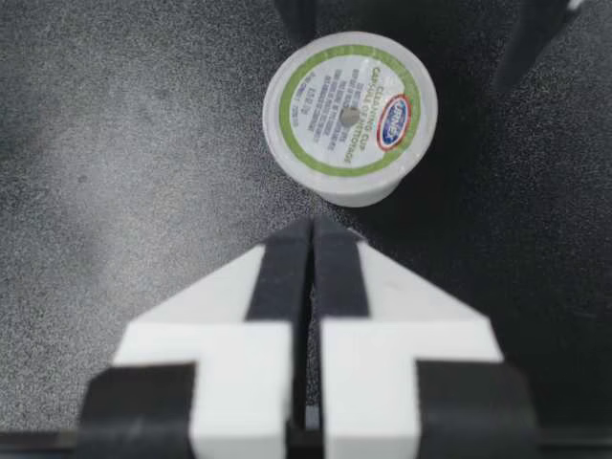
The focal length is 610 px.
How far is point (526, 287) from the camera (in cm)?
19.6
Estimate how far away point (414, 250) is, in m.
0.204
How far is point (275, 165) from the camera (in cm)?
21.8
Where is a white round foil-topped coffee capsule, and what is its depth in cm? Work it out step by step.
Location: (351, 100)
Opposite edges: (298, 182), (401, 45)
Apparent size = √((401 − 298)² + (182 − 45)²) = 171 px
Real size ≈ 5.0 cm
Distance = focal length × real size ÷ apparent size = 610 × 5.0 ÷ 171 = 17.8 cm
